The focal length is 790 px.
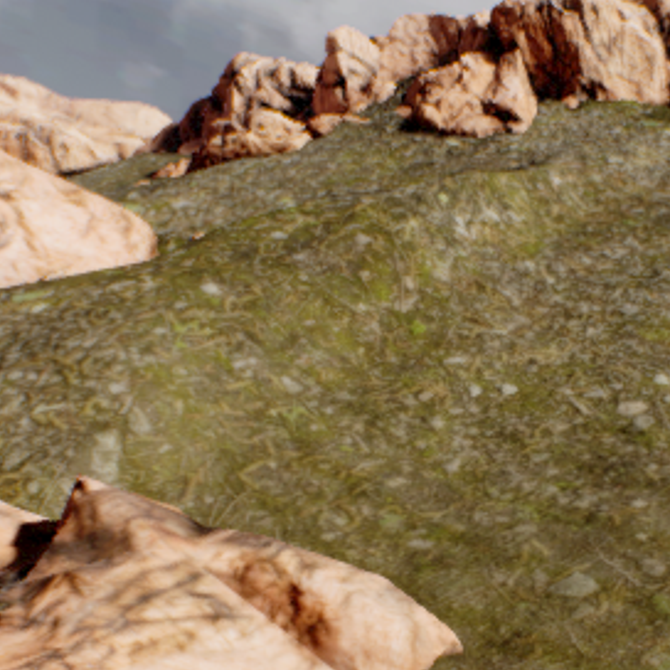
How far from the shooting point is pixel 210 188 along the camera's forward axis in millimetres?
72363

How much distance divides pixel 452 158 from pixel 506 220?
22839 mm

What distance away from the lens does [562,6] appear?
80.4 m

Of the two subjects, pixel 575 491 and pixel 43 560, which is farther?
pixel 575 491

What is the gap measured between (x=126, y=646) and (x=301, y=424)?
52.3 feet

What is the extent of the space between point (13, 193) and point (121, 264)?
593 centimetres

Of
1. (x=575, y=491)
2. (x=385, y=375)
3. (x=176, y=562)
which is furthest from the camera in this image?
(x=385, y=375)

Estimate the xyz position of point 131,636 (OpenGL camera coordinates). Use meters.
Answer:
(-4.18, -6.37, -16.94)

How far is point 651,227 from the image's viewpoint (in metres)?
51.4

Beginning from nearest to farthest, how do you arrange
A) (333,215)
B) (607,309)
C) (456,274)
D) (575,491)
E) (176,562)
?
1. (176,562)
2. (575,491)
3. (607,309)
4. (456,274)
5. (333,215)

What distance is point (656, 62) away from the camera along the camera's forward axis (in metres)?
78.5

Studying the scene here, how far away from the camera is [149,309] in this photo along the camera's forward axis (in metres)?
37.0

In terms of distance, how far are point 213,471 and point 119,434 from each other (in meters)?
3.38

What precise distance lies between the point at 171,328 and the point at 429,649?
20.6 m

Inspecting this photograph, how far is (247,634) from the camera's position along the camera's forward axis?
60.7ft

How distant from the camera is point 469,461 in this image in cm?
2930

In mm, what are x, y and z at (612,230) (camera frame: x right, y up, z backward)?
(18462, 6989, -51801)

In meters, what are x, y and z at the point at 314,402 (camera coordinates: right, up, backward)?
(-0.69, -2.90, -33.56)

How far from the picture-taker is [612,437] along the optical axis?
2963 cm

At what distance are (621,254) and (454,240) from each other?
1056cm

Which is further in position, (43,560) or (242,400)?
(242,400)

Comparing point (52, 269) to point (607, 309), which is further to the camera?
point (52, 269)

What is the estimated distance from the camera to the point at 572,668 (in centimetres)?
1701
